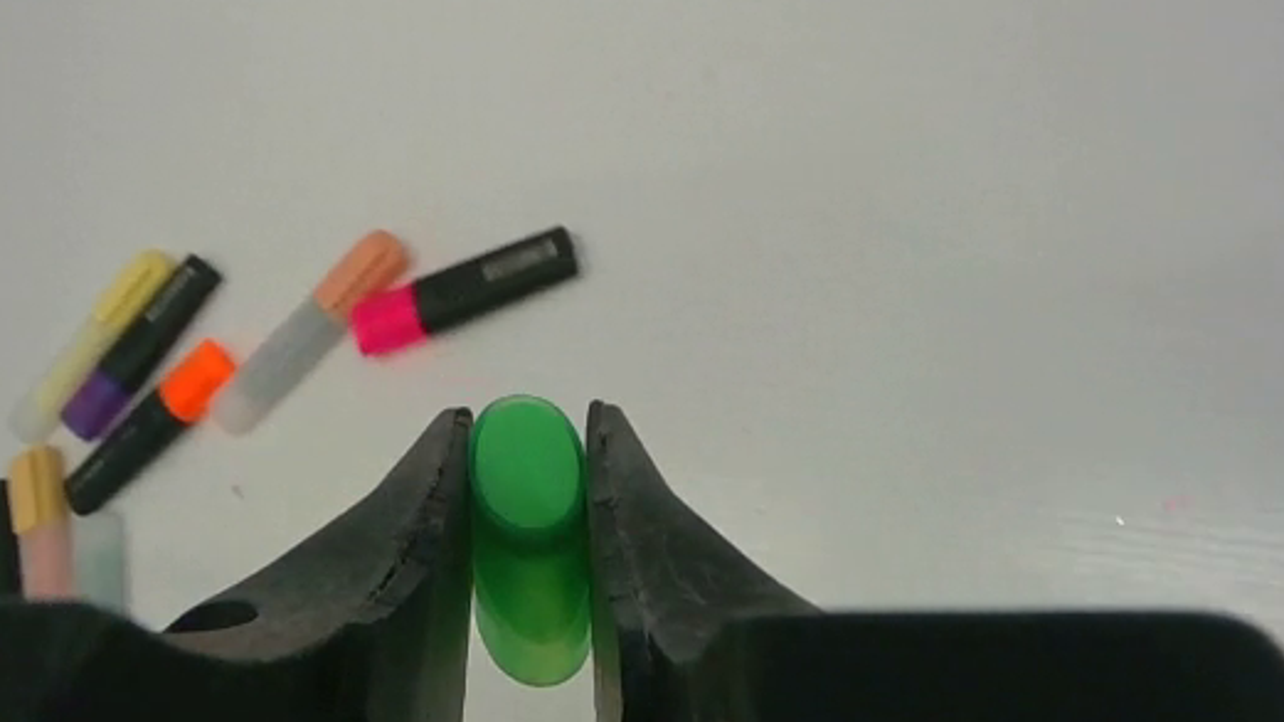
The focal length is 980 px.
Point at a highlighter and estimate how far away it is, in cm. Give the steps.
Pixel: (35, 415)
Endpoints: (19, 438), (160, 251)
Size in the image = √((160 − 19)² + (438 − 251)²) = 234 px
Actual size ≈ 12.0 cm
Distance = focal length × actual size / size in the image = 980 × 12.0 / 234 = 50.3 cm
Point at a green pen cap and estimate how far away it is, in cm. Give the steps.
Pixel: (528, 459)
Endpoints: (525, 397), (535, 685)
Size in the image = √((535 − 525)² + (685 − 397)²) = 288 px
Actual size ≈ 4.1 cm
Distance = focal length × actual size / size in the image = 980 × 4.1 / 288 = 14.0 cm
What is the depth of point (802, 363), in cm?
36.3
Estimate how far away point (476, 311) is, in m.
0.414
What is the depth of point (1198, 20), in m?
0.349
